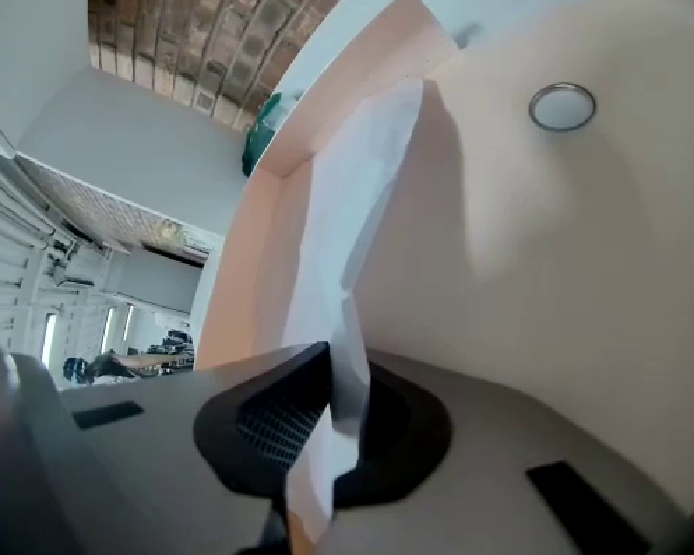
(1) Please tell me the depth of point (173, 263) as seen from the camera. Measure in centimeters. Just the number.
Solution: 180.1
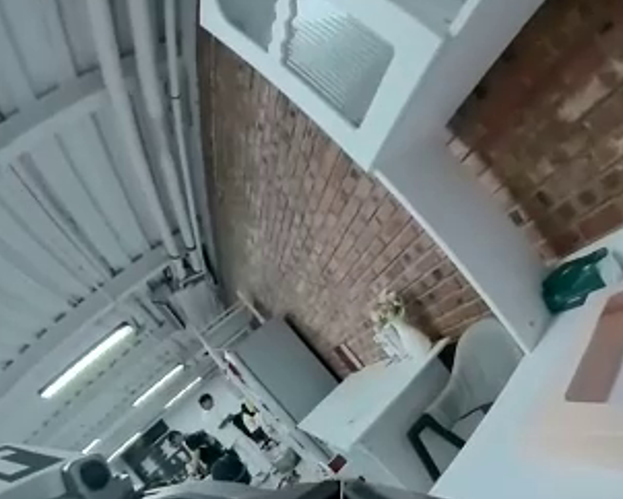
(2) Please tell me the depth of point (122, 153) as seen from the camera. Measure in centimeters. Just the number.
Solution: 212.9
